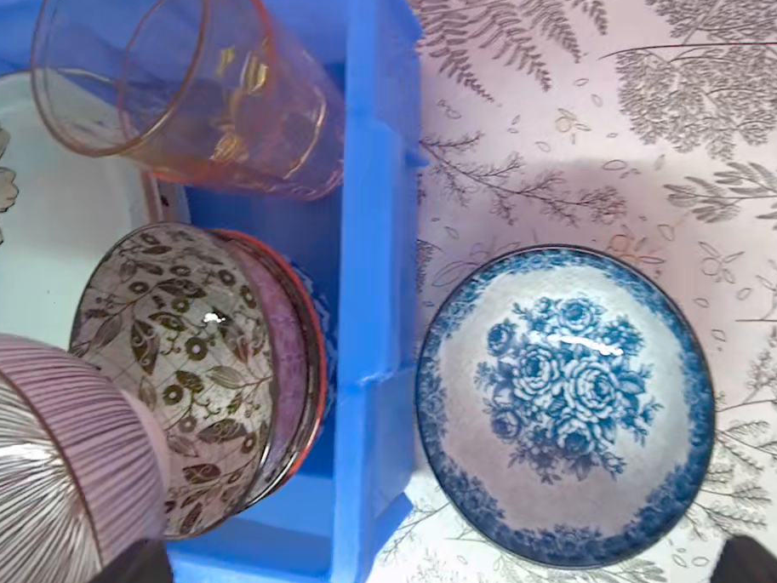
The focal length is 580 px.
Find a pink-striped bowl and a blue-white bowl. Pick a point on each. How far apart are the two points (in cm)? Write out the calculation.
Pink-striped bowl: pixel (64, 433), depth ≈ 16.2 cm
Blue-white bowl: pixel (563, 369), depth ≈ 27.3 cm
Gap across the image ≈ 16.4 cm
Depth gap = 27.3 - 16.2 = 11.1 cm
Total distance = √(gap across the image² + depth gap²) = √(16.4² + 11.1²) = 19.8 cm
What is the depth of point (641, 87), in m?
0.283
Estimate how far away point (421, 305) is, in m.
0.305
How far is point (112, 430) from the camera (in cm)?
17.7
